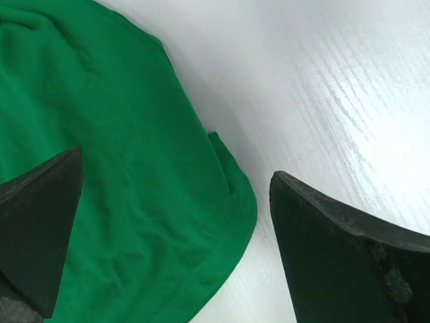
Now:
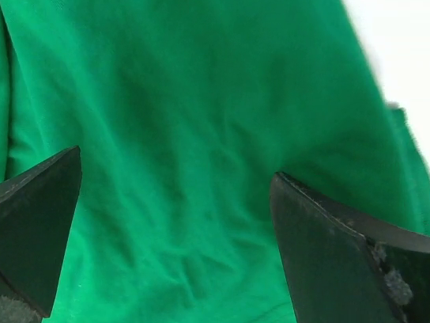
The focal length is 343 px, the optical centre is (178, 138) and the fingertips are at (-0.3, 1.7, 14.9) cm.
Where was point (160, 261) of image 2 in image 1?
[97, 266]
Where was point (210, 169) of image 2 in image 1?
[122, 188]
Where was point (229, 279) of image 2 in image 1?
[143, 264]
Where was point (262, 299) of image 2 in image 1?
[170, 280]
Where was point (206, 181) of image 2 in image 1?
[121, 196]
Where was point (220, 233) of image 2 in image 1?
[131, 230]
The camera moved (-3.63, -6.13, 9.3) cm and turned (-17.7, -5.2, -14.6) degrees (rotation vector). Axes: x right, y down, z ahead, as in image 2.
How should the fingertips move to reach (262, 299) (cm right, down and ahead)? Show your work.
In image 1: (170, 280)
Lens distortion: small
Corrected for the turn = (170, 280) rotated by (17.7, 5.2, 14.6) degrees = (180, 165)
Parallax in y = 165 − 299 = -134 px
Pixels from centre = 165 − 138 = 27 px
Depth = (focal length × move down − pixels from centre × move ahead) ÷ parallax = (343 × (-6.13) − 27 × 9.3) ÷ (-134) = (-2102.59 − 251.1) ÷ (-134) = -2353.69 ÷ (-134) = 17.6 cm
Right of the camera = (x − centre x) × depth ÷ focal length = (262 − 178) × 17.6 ÷ 343 = 4.3 cm
Down from the camera = (y − centre y) × depth ÷ focal length = (299 − 138) × 17.6 ÷ 343 = 8.3 cm
Offset = (right, down, depth) − fingertips = (4.3, 8.3, 17.6) − (-0.3, 1.7, 14.9) = (4.6, 6.6, 2.7) cm
Is that point where the fingertips would close? no
